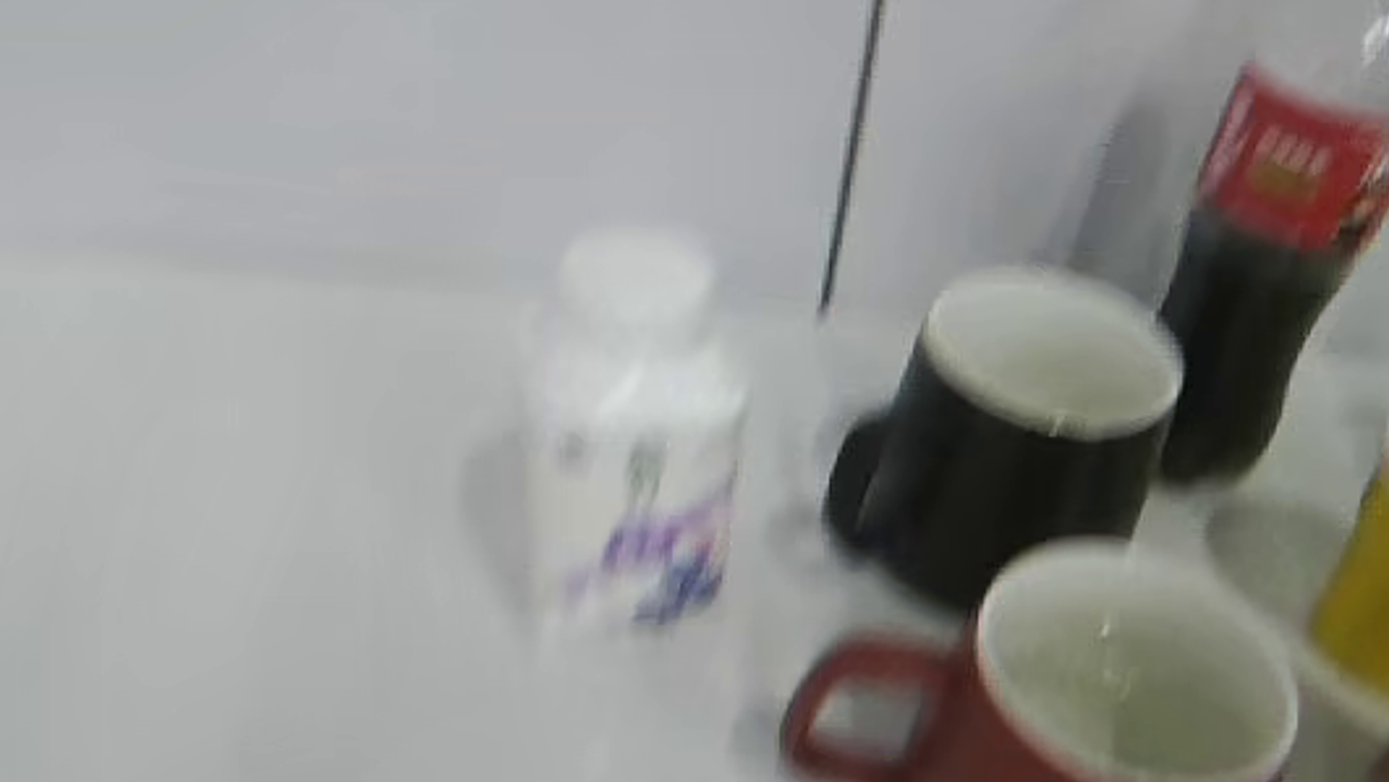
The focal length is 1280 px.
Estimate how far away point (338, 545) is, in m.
0.396
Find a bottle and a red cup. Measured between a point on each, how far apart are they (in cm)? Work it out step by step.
Bottle: at (1327, 119), depth: about 38.7 cm
Red cup: at (1113, 681), depth: about 35.0 cm
Offset in the image plane: about 17.9 cm
Depth offset = 38.7 - 35.0 = 3.7 cm
Total distance = sqrt(offset in the image plane^2 + depth offset^2) = sqrt(17.9^2 + 3.7^2) = 18.3 cm
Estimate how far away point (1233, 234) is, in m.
0.422
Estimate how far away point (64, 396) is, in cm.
42.4
